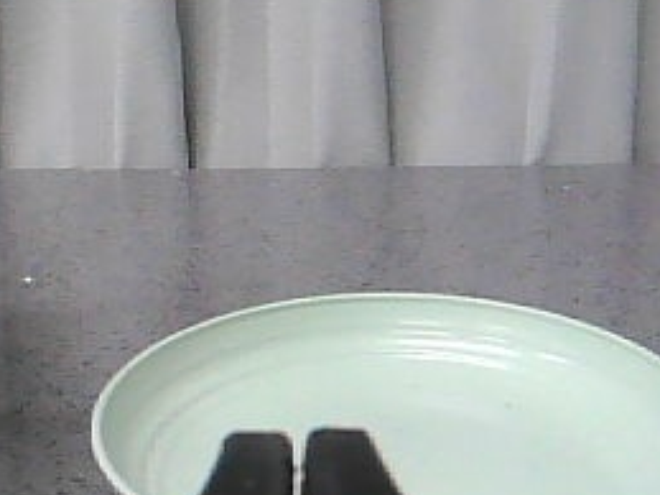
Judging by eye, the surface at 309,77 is 790 millimetres from the camera.
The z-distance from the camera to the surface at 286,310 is 491 millimetres.
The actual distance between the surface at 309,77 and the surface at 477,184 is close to 127 millimetres.
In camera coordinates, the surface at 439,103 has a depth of 804 millimetres.
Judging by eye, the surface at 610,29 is 777 millimetres from the camera.
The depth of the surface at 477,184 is 761 millimetres.
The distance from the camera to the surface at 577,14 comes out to 772 millimetres.
